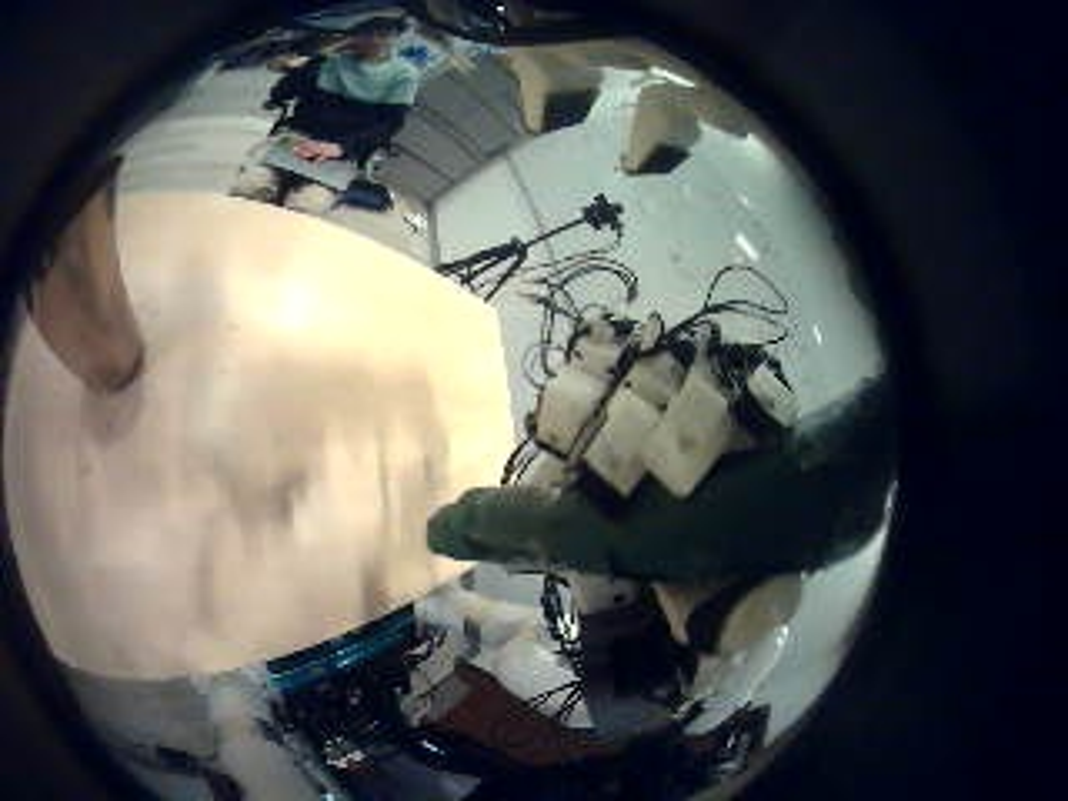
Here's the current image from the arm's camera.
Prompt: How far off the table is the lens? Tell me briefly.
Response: It's 15.0 inches up.

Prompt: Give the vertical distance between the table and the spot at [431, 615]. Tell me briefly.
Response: It's 0.0 inches up.

